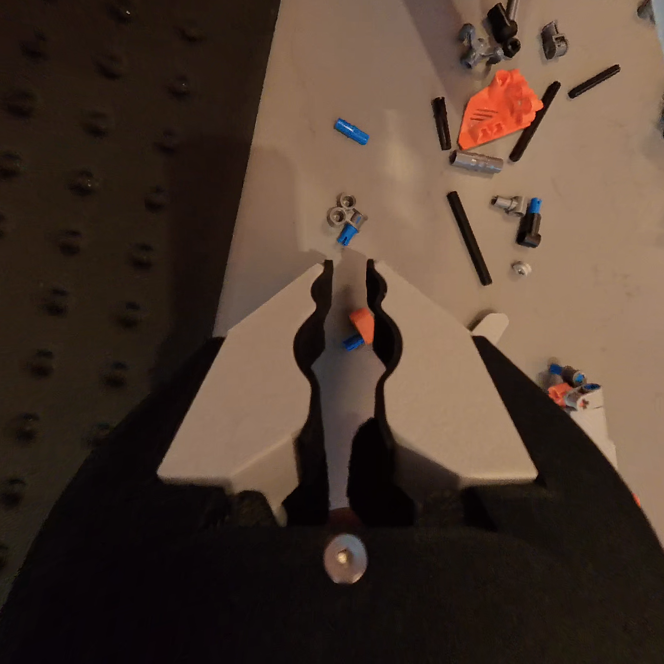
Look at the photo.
* **camera depth of the loose blue pin at (351, 131):** 6 inches
* **distant one of the spot at (287, 146), the dark studded mat at (49, 192):** the spot at (287, 146)
* **closest between the spot at (459, 643) and the orange panel at (500, 110):** the spot at (459, 643)
* **the spot at (130, 183) depth value:** 5 inches
* **the dark studded mat at (49, 192) / the loose blue pin at (351, 131) distance:** 5 inches
* **3D dist the black axle at (469, 238) to the spot at (74, 42):** 7 inches
* **range to the black axle at (469, 238):** 7 inches
